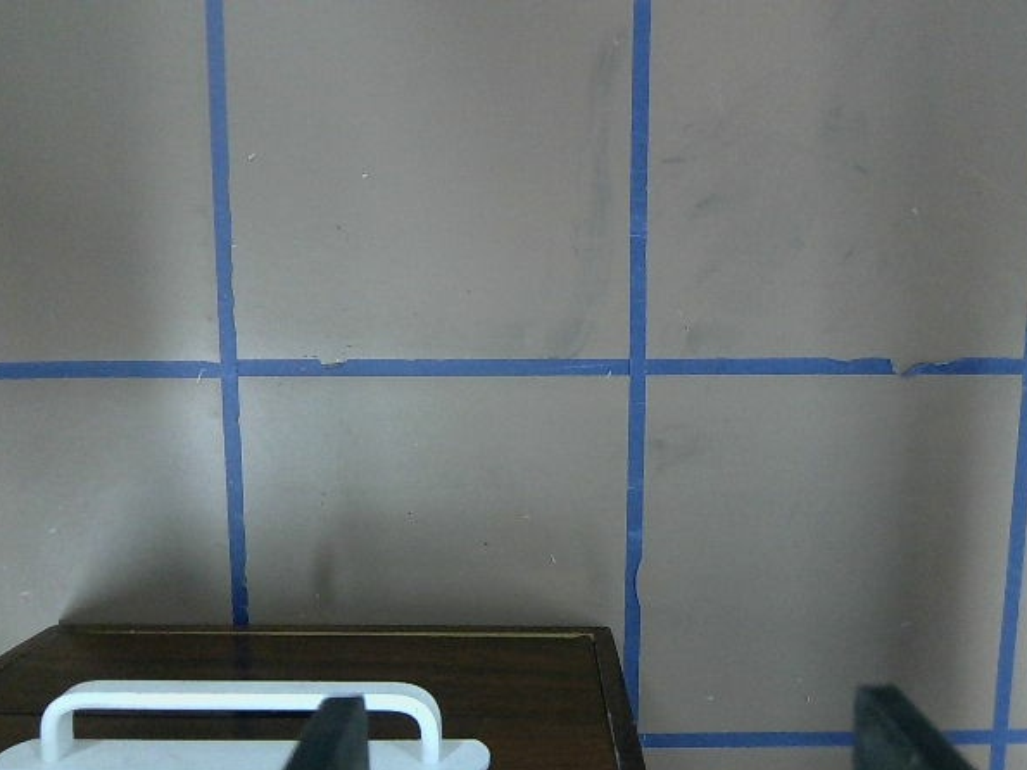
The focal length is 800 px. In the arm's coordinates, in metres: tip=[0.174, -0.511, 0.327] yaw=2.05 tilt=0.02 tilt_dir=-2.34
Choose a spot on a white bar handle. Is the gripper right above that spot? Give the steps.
White bar handle: at (125, 694)
Going straight down, the gripper lands at: (570, 467)
Offset right in the image: about -0.196 m
Offset up in the image: about -0.073 m
Image right, in the arm's axes = (cos(yaw), sin(yaw)) = (cos(2.05), sin(2.05)) = (-0.461, 0.887)
Image up, in the arm's axes = (-sin(yaw), cos(yaw)) = (-0.887, -0.461)
Move = offset right * image right + offset up * image up = -0.196 * (-0.461, 0.887) + (-0.073) * (-0.887, -0.461) = (0.155, -0.140) m
Goal = tip + move = (0.174, -0.511) + (0.155, -0.140) = (0.329, -0.651) m
Length of the move = sqrt(0.155^2 + (-0.140)^2) = 0.209 m
Lined up (within 0.02 m)? 0.209 >= 0.02, so no
